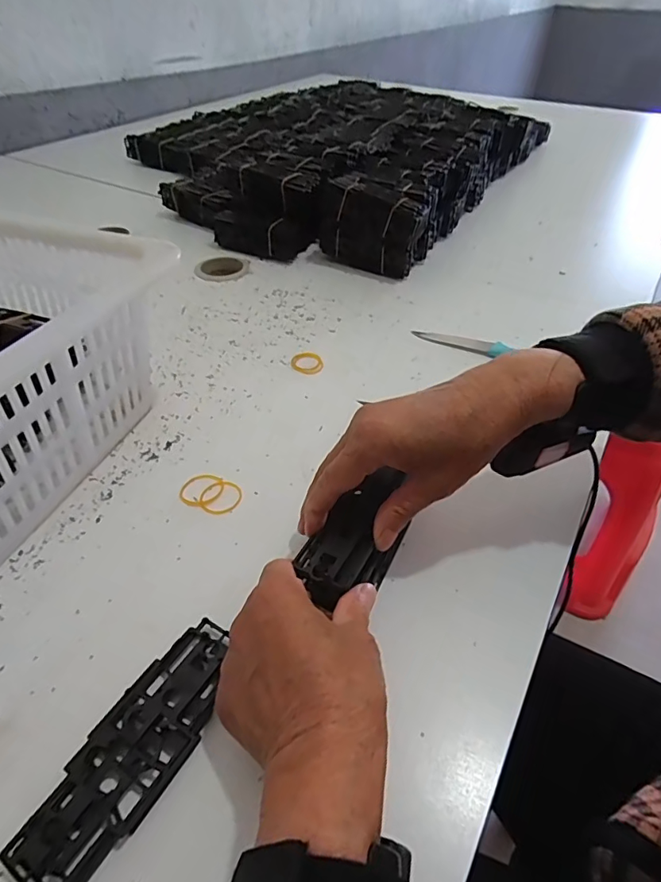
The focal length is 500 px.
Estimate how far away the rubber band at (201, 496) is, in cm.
38.0
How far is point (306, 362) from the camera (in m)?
0.500
